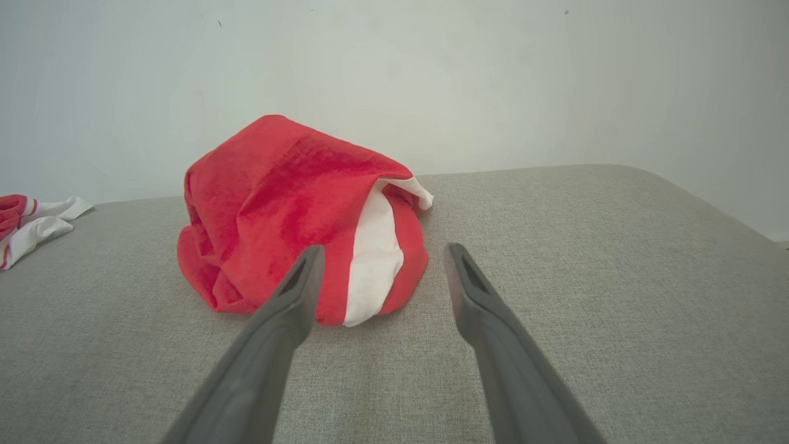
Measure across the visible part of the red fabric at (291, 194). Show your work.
Real span ≈ 14.2 cm
Endpoints: (246, 312), (316, 130)
Apparent span = √((316 - 246)² + (312 - 130)²) = 195 px
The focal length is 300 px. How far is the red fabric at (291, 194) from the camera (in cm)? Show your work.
Depth = focal length × real span / apparent span = 300 × 14.2 / 195 = 21.8 cm
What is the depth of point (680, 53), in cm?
47.9
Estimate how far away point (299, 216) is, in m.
0.223
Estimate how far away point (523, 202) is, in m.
0.339
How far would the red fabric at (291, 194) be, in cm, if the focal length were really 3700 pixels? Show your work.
Depth = focal length × real span / apparent span = 3700 × 14.2 / 195 = 269.4 cm
